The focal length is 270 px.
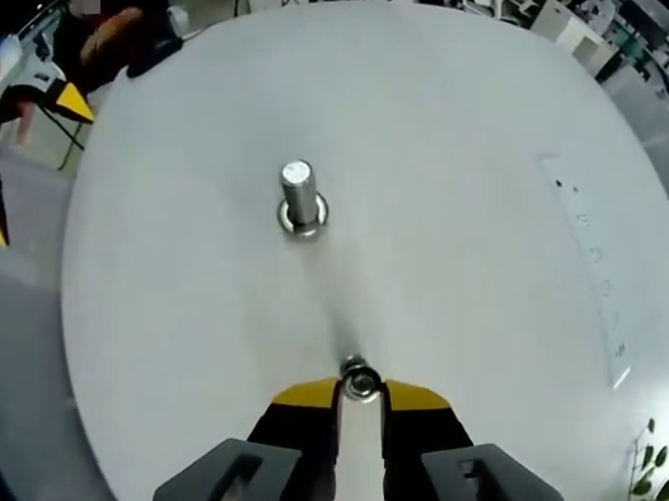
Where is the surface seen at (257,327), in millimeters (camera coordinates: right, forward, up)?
(-55, 179, -53)

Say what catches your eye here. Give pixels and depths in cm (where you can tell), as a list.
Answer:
- small ring-shaped washer (359,378)
- large upright bolt (303,195): 14.8 cm
- white power strip (588,261)

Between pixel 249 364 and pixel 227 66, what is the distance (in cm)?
34.7

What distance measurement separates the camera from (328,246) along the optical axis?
19.8cm

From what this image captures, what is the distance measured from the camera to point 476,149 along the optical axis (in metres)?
0.233

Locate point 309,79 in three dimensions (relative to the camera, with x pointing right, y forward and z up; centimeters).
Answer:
(-3.0, 26.0, 19.3)

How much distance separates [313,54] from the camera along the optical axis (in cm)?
27.9

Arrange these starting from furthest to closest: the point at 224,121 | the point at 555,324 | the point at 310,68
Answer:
the point at 310,68 → the point at 224,121 → the point at 555,324

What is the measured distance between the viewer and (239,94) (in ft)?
0.829

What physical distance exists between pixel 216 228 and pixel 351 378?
0.509ft

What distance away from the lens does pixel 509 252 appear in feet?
0.652

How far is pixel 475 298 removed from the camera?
7.35 inches

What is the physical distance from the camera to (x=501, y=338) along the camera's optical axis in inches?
6.94

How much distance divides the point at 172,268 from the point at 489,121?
35.4cm

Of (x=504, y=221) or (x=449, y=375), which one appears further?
(x=504, y=221)

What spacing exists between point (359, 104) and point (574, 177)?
28.4cm

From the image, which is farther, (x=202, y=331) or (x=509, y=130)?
(x=509, y=130)

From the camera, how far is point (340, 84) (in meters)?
0.257
